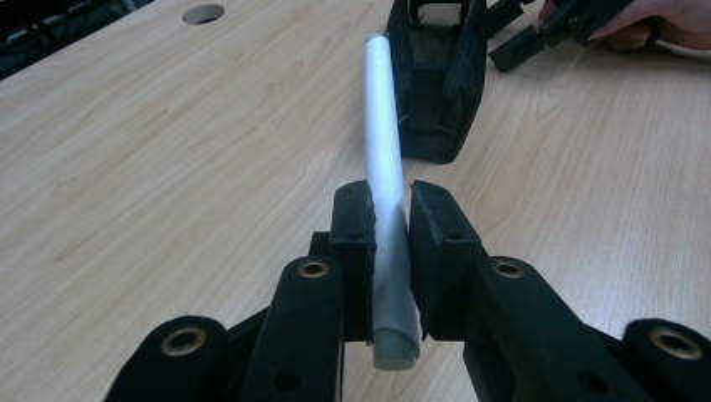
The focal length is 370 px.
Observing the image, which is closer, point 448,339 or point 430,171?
point 448,339

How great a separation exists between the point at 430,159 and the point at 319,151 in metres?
0.08

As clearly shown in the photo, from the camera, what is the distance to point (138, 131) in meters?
0.31

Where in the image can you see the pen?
(381, 143)

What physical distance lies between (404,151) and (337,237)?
19.4 cm

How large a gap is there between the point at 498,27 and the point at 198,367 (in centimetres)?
39.8

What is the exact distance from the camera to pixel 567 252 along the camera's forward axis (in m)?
0.22

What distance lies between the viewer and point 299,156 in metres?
0.28

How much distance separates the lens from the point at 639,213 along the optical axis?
0.770 ft

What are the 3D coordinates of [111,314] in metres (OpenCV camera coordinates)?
(-0.143, 0.066, 0.212)

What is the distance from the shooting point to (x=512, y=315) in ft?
0.20

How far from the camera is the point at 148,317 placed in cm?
20.9

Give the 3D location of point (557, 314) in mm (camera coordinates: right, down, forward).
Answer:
(34, 19, 61)

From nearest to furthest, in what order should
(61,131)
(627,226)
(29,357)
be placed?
(29,357)
(627,226)
(61,131)

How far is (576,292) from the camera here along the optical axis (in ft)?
0.68

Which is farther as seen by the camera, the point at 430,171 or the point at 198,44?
the point at 198,44

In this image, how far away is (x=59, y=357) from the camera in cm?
19.9

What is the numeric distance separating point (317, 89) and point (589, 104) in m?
0.23
